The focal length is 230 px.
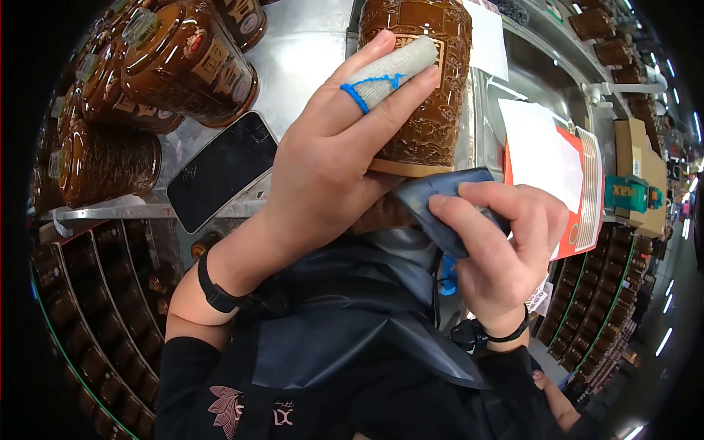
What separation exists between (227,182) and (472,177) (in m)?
0.375

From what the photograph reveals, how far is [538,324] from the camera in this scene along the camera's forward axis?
56.53 inches

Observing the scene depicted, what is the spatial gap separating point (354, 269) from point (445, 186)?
0.204 m

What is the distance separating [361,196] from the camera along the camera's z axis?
150 millimetres

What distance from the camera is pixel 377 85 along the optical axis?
3.97 inches

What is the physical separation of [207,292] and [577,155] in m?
0.676

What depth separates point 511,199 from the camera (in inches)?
4.18

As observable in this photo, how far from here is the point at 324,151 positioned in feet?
0.367

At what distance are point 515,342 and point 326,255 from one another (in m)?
0.302

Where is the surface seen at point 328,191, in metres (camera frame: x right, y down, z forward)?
(-0.023, -0.017, 0.123)

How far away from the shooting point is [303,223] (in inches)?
5.43

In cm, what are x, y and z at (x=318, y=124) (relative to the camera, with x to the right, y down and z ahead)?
(-2.8, -5.3, 11.2)

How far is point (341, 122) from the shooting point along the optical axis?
110 millimetres

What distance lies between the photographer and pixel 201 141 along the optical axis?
0.672 feet

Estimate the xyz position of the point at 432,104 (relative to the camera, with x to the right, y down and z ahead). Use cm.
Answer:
(4.0, -7.6, 12.7)

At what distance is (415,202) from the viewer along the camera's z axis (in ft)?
0.448
